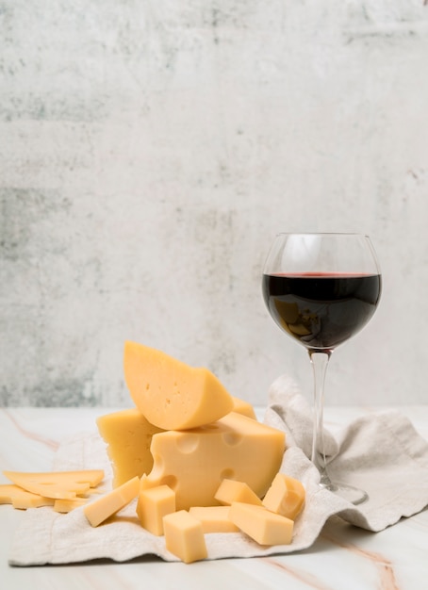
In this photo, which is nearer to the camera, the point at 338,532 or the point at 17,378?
the point at 338,532

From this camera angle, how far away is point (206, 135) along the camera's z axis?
1438mm

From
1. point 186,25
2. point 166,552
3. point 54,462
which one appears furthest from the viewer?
point 186,25

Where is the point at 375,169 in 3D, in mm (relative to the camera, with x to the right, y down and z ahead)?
(316, -246, 1459)

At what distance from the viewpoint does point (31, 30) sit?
4.65 feet

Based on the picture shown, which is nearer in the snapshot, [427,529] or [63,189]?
[427,529]

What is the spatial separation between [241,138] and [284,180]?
0.12 m

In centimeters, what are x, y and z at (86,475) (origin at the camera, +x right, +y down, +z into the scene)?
(-16, 23, 93)

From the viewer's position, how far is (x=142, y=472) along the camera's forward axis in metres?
0.90

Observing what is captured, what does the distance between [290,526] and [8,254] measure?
0.91 m

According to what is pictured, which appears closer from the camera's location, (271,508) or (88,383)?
(271,508)

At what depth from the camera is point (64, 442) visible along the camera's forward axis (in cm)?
114

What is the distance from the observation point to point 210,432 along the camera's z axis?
83 centimetres

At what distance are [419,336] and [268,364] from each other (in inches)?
12.3

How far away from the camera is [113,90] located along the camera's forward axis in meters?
1.43

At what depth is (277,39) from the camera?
1.43m

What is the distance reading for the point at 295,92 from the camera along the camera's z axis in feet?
4.73

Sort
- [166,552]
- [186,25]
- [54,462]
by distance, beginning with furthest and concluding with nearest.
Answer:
[186,25] > [54,462] > [166,552]

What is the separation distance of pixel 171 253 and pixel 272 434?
66cm

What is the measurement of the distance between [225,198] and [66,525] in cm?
84

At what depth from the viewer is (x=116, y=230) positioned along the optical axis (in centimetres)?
145

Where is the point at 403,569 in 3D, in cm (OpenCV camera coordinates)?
(18, 26, 70)

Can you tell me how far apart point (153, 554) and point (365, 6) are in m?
1.13
